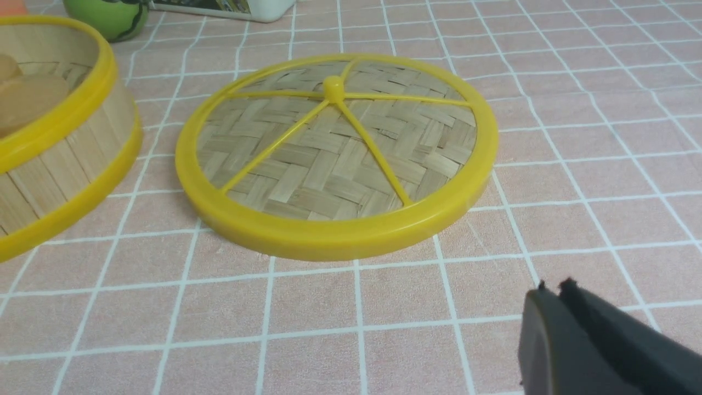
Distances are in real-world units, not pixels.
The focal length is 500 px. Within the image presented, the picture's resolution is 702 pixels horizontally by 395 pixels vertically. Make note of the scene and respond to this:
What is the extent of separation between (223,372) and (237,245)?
8.4 cm

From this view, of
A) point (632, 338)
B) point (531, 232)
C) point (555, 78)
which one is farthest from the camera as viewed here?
point (555, 78)

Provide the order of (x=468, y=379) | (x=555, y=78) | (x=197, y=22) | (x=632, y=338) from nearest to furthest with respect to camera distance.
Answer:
(x=632, y=338) → (x=468, y=379) → (x=555, y=78) → (x=197, y=22)

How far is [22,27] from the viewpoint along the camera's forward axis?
1.330 feet

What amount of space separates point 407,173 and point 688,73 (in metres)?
0.280

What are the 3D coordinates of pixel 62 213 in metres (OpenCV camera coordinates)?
(-0.188, 0.008, 0.324)

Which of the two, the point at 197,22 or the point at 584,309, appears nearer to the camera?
the point at 584,309

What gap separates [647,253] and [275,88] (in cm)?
28.1

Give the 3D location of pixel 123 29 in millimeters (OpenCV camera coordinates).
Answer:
(-235, -176, 512)

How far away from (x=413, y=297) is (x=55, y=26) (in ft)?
1.149

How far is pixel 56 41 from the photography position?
1.321ft

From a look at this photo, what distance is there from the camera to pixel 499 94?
0.413 m

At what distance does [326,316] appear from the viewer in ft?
0.884

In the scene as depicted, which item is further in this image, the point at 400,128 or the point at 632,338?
the point at 400,128

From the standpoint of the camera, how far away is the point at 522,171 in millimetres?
342

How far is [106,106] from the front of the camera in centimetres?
34.3

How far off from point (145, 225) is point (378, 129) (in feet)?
0.558

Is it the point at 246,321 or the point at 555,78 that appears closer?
the point at 246,321

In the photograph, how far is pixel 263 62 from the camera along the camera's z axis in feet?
1.578

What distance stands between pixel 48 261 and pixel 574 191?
0.338 meters

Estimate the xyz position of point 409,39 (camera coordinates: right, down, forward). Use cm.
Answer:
(5.7, -16.1, 49.5)

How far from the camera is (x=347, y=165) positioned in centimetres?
32.4

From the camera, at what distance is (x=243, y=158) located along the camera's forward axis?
33.5 centimetres
